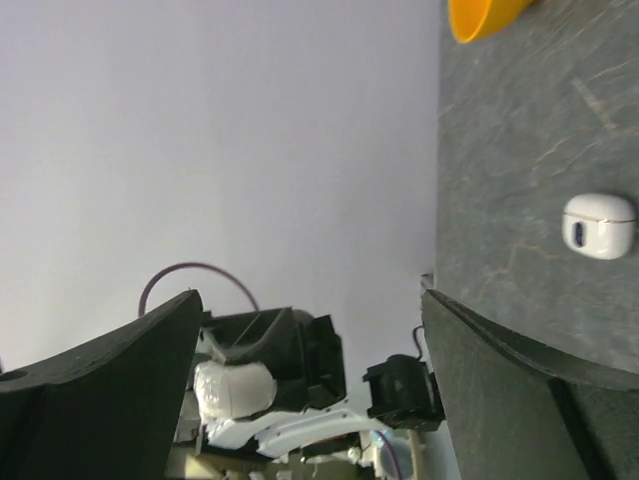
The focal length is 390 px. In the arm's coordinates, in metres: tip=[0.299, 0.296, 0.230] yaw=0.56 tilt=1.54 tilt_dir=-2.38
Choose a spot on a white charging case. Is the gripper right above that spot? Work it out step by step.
White charging case: at (600, 229)
Spot straight below the gripper: right of the picture
Gap right in the picture ≈ -0.074 m
Gap up in the picture ≈ -0.087 m
Picture right, in the arm's axes = (cos(yaw), sin(yaw)) = (cos(0.56), sin(0.56)) = (0.847, 0.531)
Picture up, in the arm's axes = (-sin(yaw), cos(yaw)) = (-0.531, 0.847)
Move = gap right × picture right + gap up × picture up = -0.074 × (0.847, 0.531) + (-0.087) × (-0.531, 0.847) = (-0.016, -0.113) m
Target = tip + move = (0.299, 0.296) + (-0.016, -0.113) = (0.283, 0.183) m
Distance to move = √((-0.016)² + (-0.113)²) = 0.114 m
Lined up (within 0.02 m)? 0.114 ≥ 0.02, so no
